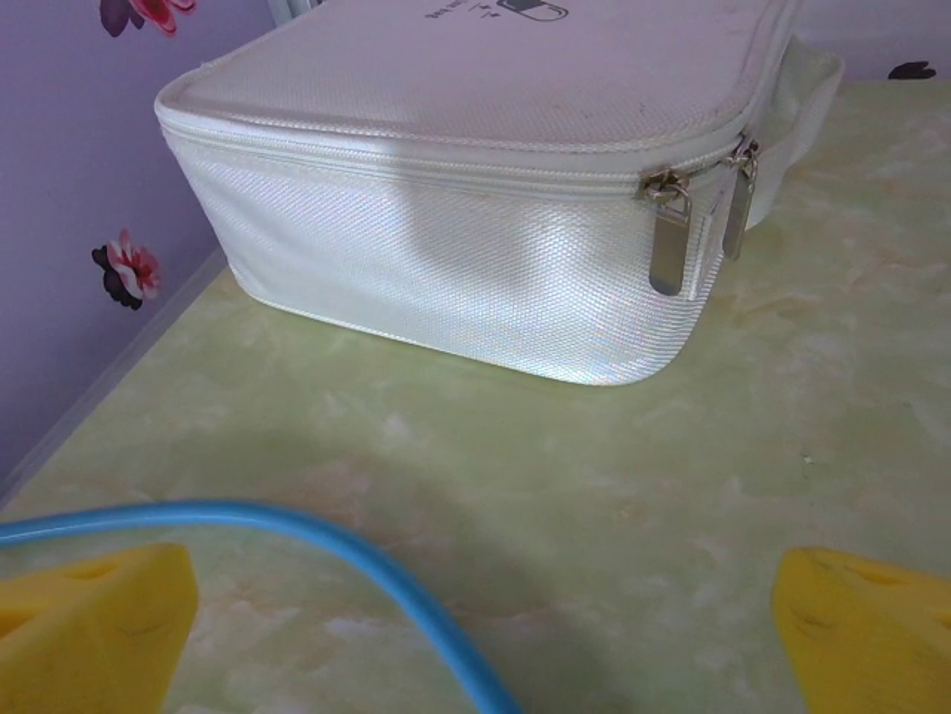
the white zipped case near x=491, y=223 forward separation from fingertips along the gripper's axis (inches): 4
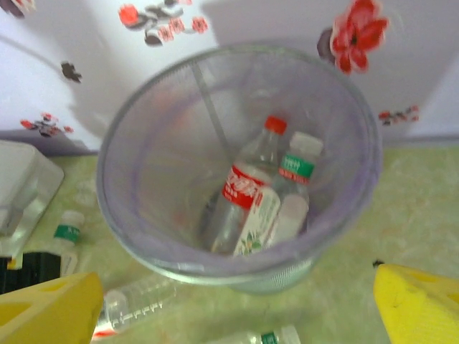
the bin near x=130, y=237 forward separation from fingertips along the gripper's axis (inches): 5
